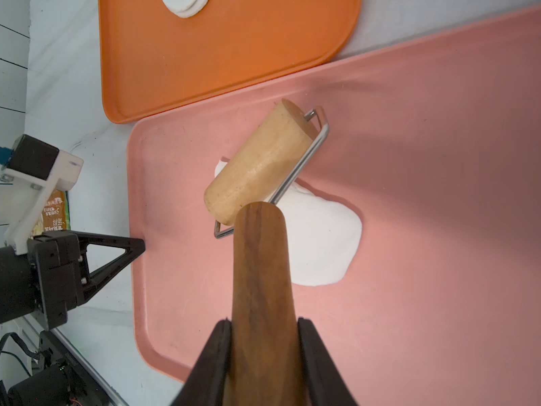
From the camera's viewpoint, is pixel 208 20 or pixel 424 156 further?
pixel 208 20

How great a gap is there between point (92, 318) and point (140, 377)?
11.9cm

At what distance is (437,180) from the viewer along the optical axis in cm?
15.1

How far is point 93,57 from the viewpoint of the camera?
0.322 meters

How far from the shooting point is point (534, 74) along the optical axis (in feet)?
0.432

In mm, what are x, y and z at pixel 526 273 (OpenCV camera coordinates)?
(148, 38, 135)

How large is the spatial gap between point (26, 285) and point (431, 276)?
314 millimetres

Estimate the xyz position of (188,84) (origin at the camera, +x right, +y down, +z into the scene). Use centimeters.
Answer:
(-8.7, -11.7, 24.0)

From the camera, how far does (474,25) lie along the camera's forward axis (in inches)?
5.49

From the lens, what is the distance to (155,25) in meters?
0.260

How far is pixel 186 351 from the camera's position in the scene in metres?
0.250

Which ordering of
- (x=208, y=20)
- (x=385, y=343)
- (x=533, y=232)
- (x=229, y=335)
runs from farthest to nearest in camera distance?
1. (x=208, y=20)
2. (x=385, y=343)
3. (x=533, y=232)
4. (x=229, y=335)

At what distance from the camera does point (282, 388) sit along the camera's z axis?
62mm

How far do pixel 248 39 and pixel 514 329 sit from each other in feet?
0.905

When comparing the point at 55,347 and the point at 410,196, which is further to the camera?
the point at 55,347

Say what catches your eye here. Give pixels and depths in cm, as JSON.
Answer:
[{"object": "orange tray", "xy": [229, 52], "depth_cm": 21.6}, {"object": "wooden roller", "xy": [261, 165], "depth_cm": 14.6}, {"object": "pink mat", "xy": [441, 176], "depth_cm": 15.0}, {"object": "dough", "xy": [324, 242], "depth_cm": 18.3}]

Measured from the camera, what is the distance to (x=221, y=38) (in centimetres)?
22.0

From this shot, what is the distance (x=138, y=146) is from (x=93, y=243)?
118mm
